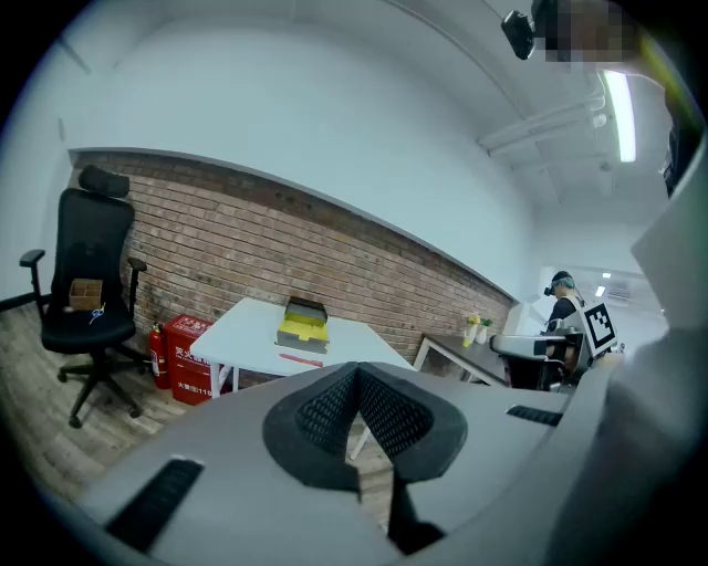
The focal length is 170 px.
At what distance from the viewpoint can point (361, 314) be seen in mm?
1119

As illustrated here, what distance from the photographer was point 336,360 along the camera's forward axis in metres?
0.55

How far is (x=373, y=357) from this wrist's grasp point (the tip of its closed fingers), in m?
0.60

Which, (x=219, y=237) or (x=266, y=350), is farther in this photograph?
(x=219, y=237)

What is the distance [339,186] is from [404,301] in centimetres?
89.9

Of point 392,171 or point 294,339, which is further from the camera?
point 392,171

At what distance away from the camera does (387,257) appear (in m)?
1.12

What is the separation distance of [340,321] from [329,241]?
49.3cm

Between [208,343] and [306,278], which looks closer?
[208,343]

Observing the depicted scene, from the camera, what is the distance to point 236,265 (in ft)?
2.67

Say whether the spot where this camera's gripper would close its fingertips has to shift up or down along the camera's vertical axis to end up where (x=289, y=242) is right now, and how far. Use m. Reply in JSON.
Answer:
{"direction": "up", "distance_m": 0.282}

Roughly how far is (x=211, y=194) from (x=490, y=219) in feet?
7.20

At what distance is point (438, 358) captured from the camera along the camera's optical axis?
1489 millimetres

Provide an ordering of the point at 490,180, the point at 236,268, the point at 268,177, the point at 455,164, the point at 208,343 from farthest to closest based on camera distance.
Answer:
the point at 490,180, the point at 455,164, the point at 236,268, the point at 268,177, the point at 208,343

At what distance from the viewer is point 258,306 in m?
0.80

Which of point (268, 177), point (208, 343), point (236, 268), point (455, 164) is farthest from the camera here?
point (455, 164)

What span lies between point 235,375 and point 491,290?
99.51 inches

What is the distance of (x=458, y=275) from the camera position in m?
1.40

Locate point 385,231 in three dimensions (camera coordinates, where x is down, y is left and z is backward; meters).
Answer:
(-0.346, -0.210, -1.090)

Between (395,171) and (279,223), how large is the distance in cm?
76.4

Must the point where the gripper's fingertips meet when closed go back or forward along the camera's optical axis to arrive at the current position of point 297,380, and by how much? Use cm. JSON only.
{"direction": "back", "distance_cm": 2.9}

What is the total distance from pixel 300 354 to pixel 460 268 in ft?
4.96

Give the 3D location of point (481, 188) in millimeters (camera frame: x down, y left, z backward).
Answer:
(-877, -1181, -1206)

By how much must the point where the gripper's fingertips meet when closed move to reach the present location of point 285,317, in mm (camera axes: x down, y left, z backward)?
(110, 325, -623)

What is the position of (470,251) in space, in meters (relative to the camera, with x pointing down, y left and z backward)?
(-0.264, -0.981, -1.233)

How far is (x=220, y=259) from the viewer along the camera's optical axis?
0.78 meters

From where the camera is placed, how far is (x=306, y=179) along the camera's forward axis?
0.75m
